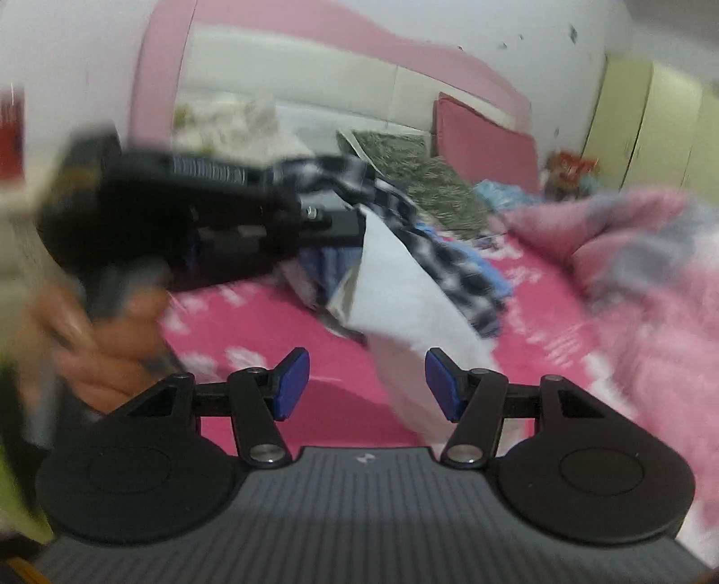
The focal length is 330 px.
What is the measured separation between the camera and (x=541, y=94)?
1.40 meters

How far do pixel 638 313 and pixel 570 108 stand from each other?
1686mm

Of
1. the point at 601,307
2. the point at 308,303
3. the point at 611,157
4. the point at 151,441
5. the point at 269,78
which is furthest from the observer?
the point at 611,157

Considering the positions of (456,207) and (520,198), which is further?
(520,198)

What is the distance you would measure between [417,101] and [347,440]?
1.06 meters

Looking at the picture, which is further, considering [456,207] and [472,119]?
[472,119]

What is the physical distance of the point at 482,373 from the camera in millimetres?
90

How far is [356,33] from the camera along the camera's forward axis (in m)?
0.82

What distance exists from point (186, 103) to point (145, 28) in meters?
0.30

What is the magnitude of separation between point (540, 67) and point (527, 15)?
0.999 ft

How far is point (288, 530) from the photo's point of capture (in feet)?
0.12

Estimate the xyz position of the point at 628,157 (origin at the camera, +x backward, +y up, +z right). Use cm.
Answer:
(-146.5, 70.9, 160.1)

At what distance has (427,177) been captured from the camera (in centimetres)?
86.4

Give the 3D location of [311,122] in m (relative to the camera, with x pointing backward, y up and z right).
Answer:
(-0.893, 0.441, -0.155)

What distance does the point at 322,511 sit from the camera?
0.140 feet

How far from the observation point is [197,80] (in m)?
0.69

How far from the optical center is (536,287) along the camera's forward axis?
0.69m

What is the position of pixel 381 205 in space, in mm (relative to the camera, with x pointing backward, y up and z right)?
(-496, 103, 25)

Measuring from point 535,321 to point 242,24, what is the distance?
101.1 centimetres

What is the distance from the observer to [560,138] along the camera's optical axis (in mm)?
1652

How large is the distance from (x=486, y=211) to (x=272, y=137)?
0.62m

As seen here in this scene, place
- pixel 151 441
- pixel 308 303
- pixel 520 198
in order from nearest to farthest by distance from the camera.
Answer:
pixel 151 441 → pixel 308 303 → pixel 520 198

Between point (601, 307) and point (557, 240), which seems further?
point (557, 240)
